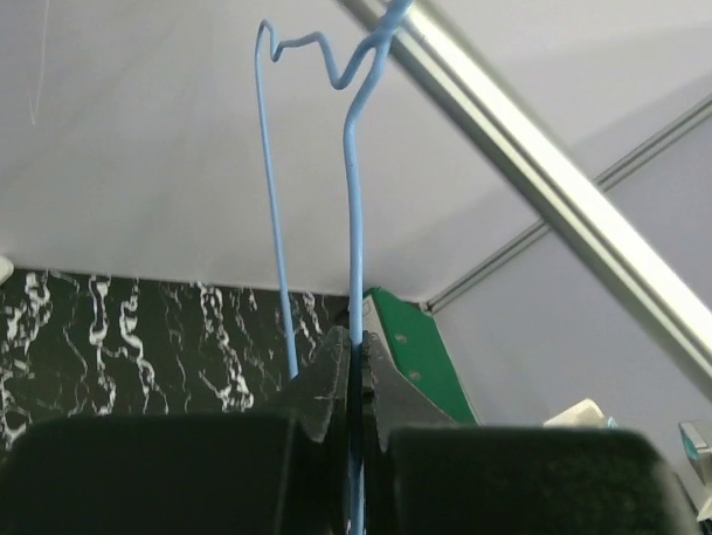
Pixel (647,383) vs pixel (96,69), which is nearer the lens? Pixel (96,69)
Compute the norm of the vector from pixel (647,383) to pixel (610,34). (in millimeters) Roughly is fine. Approximately 673 mm
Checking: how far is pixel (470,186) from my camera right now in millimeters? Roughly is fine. Approximately 813 mm
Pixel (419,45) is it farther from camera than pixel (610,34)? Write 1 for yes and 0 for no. 0
